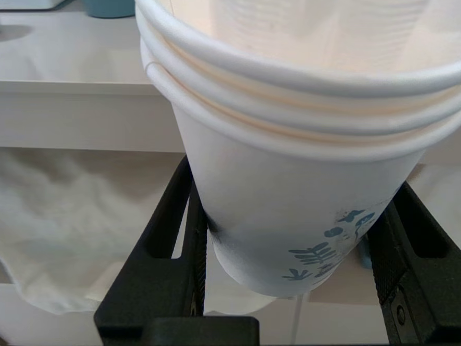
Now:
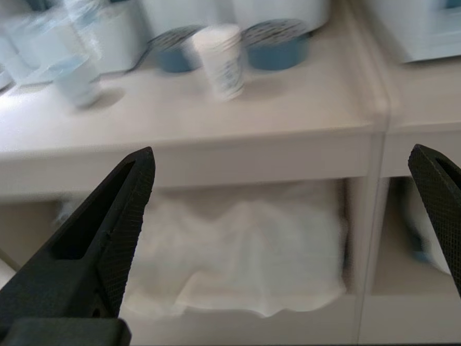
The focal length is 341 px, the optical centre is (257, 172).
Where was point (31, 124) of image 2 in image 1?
out of view
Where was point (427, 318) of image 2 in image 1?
[369, 329]
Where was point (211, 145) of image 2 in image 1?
[120, 95]
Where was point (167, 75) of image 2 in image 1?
[91, 19]
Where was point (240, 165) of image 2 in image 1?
[158, 126]
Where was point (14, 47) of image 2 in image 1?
out of view
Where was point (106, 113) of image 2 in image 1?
out of view
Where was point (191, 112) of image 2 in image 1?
[105, 56]
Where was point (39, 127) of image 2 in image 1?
out of view
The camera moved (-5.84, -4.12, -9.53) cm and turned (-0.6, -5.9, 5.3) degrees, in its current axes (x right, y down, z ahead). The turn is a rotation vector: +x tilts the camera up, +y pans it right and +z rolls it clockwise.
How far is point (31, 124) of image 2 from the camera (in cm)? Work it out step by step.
Match in image 1: out of view, so can't triangulate
Depth ≈ 61.0 cm
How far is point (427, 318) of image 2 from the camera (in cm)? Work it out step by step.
Match in image 1: (369, 329)
Lens distortion: small
Without the rotation = (369, 329) rotated by (0.6, 5.9, -5.3) degrees = (423, 318)
Shift in x = 423 - 427 = -4 px, too small to triangulate
Depth ≈ 85.3 cm
